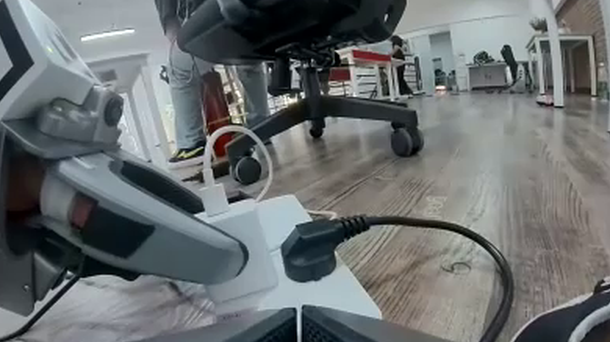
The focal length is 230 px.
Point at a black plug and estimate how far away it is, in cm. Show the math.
Pixel: (308, 249)
Edge pixels: (291, 277), (337, 220)
Size in the image = √((337 - 291)² + (277 - 220)²) = 73 px
True size ≈ 4.6 cm
Distance = focal length · true size / size in the image = 230 · 4.6 / 73 = 14.5 cm
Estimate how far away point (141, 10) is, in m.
3.971
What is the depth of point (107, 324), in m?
0.164
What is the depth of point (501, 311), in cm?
11.4
